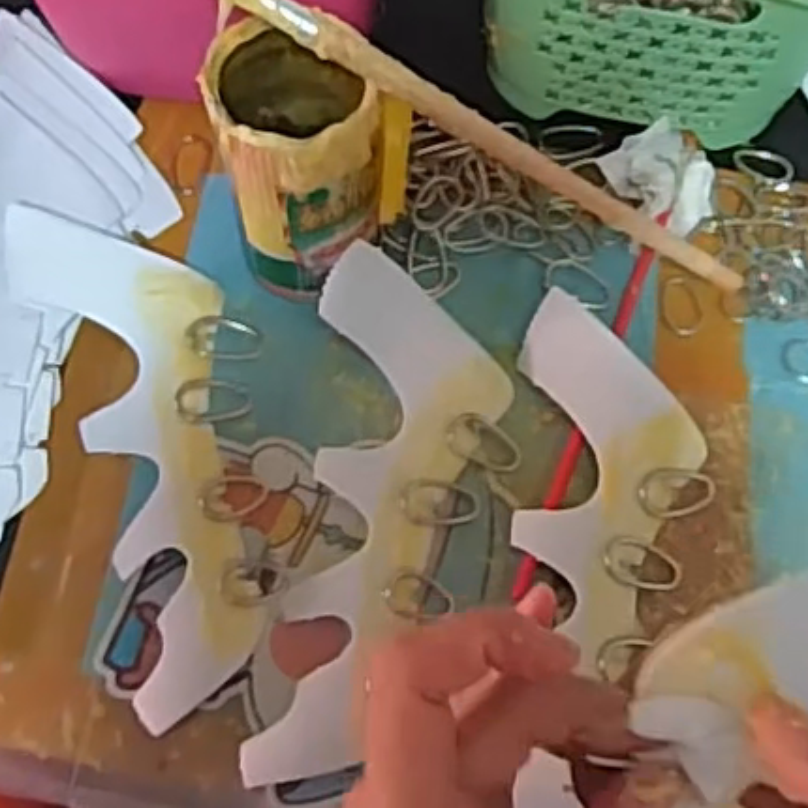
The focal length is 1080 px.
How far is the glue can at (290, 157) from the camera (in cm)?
45.7
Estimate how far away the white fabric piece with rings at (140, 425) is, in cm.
46.5
